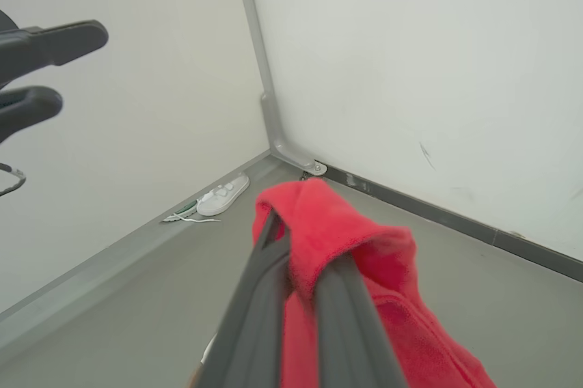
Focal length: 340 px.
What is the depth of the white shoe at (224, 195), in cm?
95.1
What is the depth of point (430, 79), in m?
0.580
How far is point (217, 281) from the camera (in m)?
0.731
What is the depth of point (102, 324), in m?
0.698
